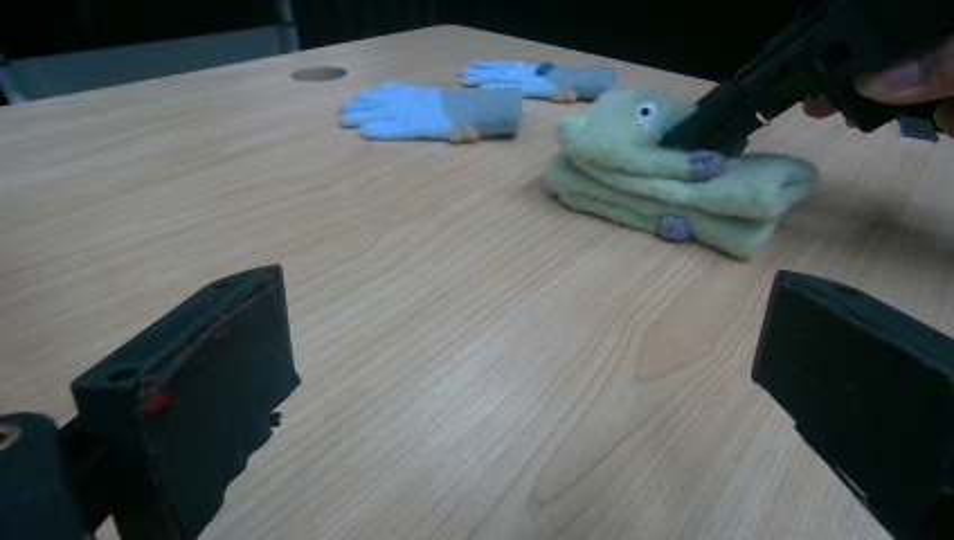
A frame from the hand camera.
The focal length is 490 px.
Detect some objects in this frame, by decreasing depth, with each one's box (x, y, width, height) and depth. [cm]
- light blue glove: [459, 58, 157, 46]; 41.2 cm
- light blue glove: [340, 81, 182, 61]; 34.6 cm

